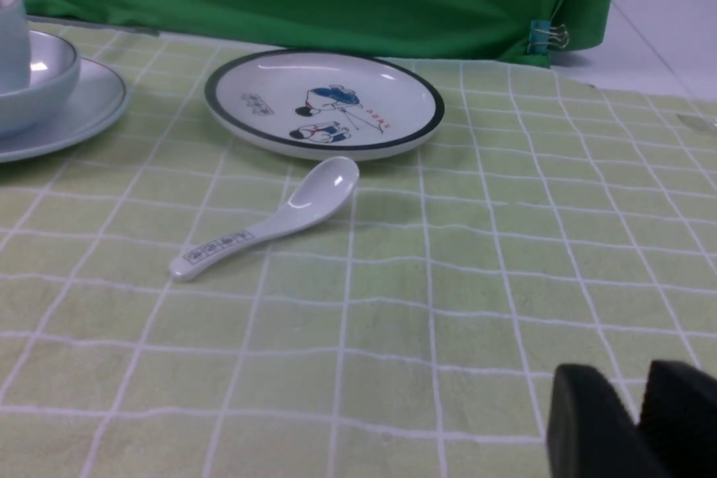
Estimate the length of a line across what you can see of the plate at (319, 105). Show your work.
Physical span ≈ 18.1 cm
Edge pixels: (205, 94), (442, 118)
Span in the image = √((442 - 205)² + (118 - 94)²) = 238 px
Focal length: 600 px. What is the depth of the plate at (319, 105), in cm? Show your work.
Distance from the camera = focal length · physical span / span in the image = 600 · 18.1 / 238 = 45.6 cm
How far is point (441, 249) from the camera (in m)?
0.38
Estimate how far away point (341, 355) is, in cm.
29.9
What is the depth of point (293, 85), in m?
0.52
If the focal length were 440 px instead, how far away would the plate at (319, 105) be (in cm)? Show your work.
Distance from the camera = focal length · physical span / span in the image = 440 · 18.1 / 238 = 33.5 cm
